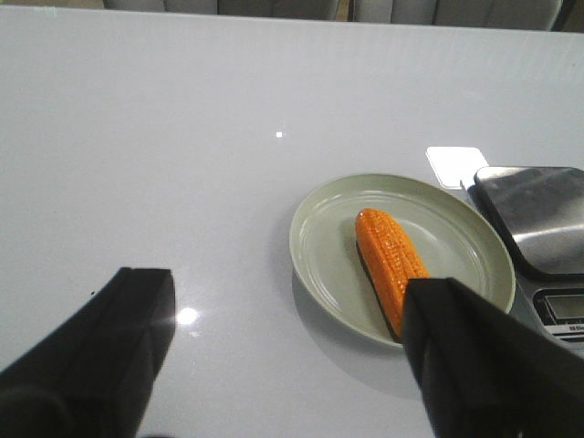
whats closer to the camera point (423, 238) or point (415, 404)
Point (415, 404).
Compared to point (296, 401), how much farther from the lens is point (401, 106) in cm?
30.8 cm.
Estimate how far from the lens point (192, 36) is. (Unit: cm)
72.9 cm.
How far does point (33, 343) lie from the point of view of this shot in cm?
33.8 cm.
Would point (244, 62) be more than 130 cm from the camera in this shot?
No.
